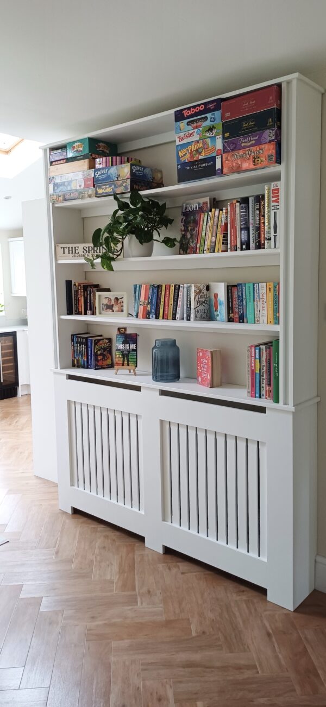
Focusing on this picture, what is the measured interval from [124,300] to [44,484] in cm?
165

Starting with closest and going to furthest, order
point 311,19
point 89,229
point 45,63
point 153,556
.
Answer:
point 311,19
point 45,63
point 153,556
point 89,229

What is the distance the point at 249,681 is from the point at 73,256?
2.35 metres

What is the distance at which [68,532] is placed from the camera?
3221mm

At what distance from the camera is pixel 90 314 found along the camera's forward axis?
132 inches

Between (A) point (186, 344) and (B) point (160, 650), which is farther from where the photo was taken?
(A) point (186, 344)

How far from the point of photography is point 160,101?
9.12 ft

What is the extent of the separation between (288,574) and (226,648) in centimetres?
43

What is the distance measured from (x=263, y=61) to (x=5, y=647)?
8.79 feet

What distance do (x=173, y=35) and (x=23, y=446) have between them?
3.65 meters

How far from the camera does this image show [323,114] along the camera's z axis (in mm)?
2357

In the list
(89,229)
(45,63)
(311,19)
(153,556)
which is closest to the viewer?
(311,19)

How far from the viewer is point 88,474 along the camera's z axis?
337 centimetres

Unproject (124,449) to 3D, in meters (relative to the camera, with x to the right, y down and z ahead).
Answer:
(-0.22, 0.55, 3.12)

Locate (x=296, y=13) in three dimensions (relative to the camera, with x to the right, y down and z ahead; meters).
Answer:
(0.47, -1.19, 1.92)

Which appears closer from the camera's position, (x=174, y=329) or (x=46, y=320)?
(x=174, y=329)

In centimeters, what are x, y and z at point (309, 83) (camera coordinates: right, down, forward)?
(60, -111, 223)

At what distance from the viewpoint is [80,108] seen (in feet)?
9.45

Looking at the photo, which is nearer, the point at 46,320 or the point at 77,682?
the point at 77,682

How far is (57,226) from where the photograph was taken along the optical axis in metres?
3.35

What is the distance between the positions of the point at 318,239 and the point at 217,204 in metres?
0.61

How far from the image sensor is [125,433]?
3.10m

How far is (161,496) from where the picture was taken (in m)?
2.92
